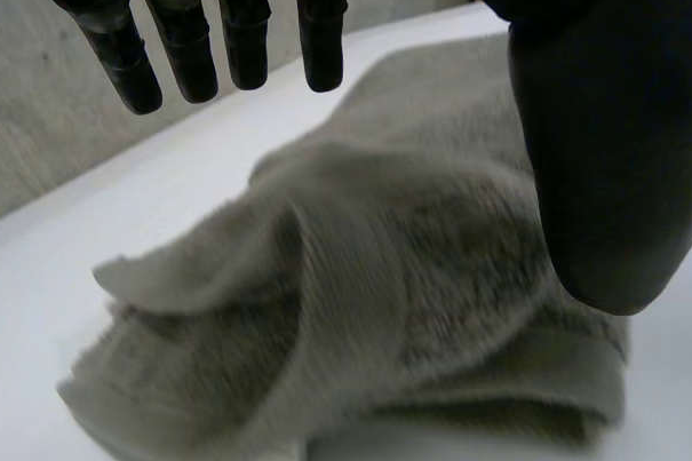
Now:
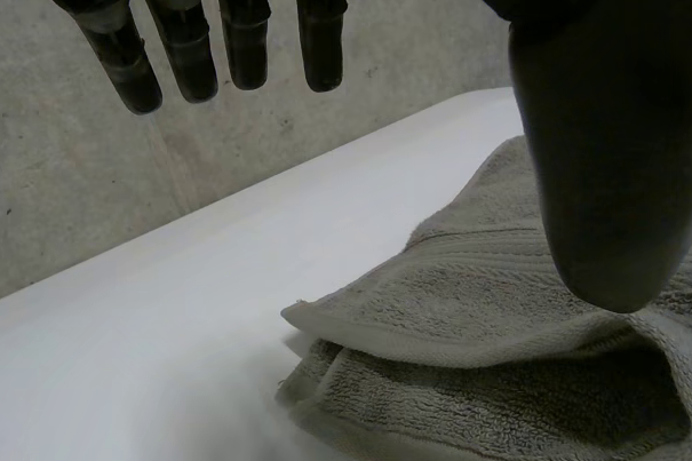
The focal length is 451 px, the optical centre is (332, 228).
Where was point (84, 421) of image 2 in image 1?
out of view
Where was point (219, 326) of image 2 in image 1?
[67, 310]
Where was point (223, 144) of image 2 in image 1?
[73, 110]
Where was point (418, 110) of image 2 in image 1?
[295, 57]
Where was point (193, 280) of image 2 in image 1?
[42, 265]
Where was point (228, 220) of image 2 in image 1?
[88, 194]
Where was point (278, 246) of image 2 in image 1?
[142, 212]
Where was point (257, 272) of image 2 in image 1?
[117, 243]
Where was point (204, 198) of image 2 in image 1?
[60, 175]
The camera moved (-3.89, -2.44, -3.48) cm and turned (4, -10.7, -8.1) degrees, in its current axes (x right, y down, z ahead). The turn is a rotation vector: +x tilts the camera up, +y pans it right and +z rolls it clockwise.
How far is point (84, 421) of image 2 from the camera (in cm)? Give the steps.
In image 1: out of view, so can't triangulate
Depth ≈ 31.1 cm
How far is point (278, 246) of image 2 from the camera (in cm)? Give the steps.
In image 1: (142, 212)
Lens distortion: small
Without the rotation = (142, 212) rotated by (-4, 10.7, 8.1) degrees = (237, 224)
Shift in x = 237 - 278 = -41 px
Pixels from centre = 237 - 332 = -95 px
Depth = (focal length · move right - pixels from centre · move ahead) / shift = (451 · (-3.89) - (-95) · (-3.48)) / (-41) = (-1754.39 - 330.6) / (-41) = -2084.99 / (-41) = 50.9 cm
